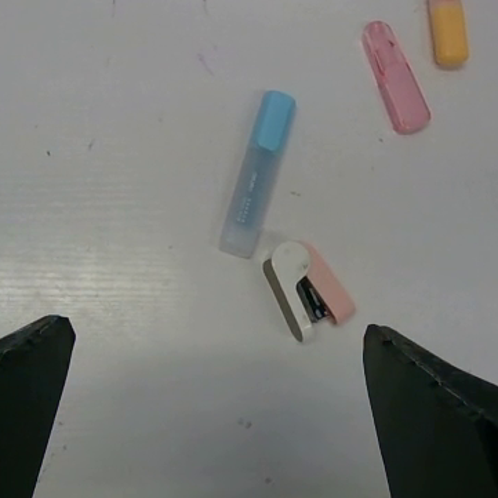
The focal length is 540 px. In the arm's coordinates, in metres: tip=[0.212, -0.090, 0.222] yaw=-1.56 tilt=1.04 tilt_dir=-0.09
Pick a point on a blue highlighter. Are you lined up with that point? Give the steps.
Blue highlighter: pixel (253, 195)
Going straight down, the gripper lands at: (172, 345)
Error right in the picture ≈ 0.050 m
Error up in the picture ≈ 0.099 m
Picture right, in the arm's axes = (cos(yaw), sin(yaw)) = (cos(-1.56), sin(-1.56)) = (0.011, -1.000)
Picture up, in the arm's axes = (-sin(yaw), cos(yaw)) = (1.000, 0.011)
Move = error right · picture right + error up · picture up = 0.050 · (0.011, -1.000) + 0.099 · (1.000, 0.011) = (0.100, -0.049) m
Goal = tip + move = (0.212, -0.090) + (0.100, -0.049) = (0.312, -0.139) m
Length of the move = √(0.100² + (-0.049)²) = 0.111 m
Lined up (within 0.02 m)? 0.111 ≥ 0.02, so no
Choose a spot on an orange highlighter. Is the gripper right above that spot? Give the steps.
Orange highlighter: pixel (451, 54)
Going straight down, the gripper lands at: (172, 345)
Error right in the picture ≈ 0.195 m
Error up in the picture ≈ 0.211 m
Picture right, in the arm's axes = (cos(yaw), sin(yaw)) = (cos(-1.56), sin(-1.56)) = (0.011, -1.000)
Picture up, in the arm's axes = (-sin(yaw), cos(yaw)) = (1.000, 0.011)
Move = error right · picture right + error up · picture up = 0.195 · (0.011, -1.000) + 0.211 · (1.000, 0.011) = (0.213, -0.193) m
Goal = tip + move = (0.212, -0.090) + (0.213, -0.193) = (0.425, -0.283) m
Length of the move = √(0.213² + (-0.193)²) = 0.287 m
Lined up (within 0.02 m)? 0.287 ≥ 0.02, so no
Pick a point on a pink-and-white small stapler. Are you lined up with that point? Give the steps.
Pink-and-white small stapler: pixel (308, 291)
Going straight down, the gripper lands at: (172, 345)
Error right in the picture ≈ 0.084 m
Error up in the picture ≈ 0.035 m
Picture right, in the arm's axes = (cos(yaw), sin(yaw)) = (cos(-1.56), sin(-1.56)) = (0.011, -1.000)
Picture up, in the arm's axes = (-sin(yaw), cos(yaw)) = (1.000, 0.011)
Move = error right · picture right + error up · picture up = 0.084 · (0.011, -1.000) + 0.035 · (1.000, 0.011) = (0.036, -0.084) m
Goal = tip + move = (0.212, -0.090) + (0.036, -0.084) = (0.248, -0.174) m
Length of the move = √(0.036² + (-0.084)²) = 0.091 m
Lined up (within 0.02 m)? 0.091 ≥ 0.02, so no
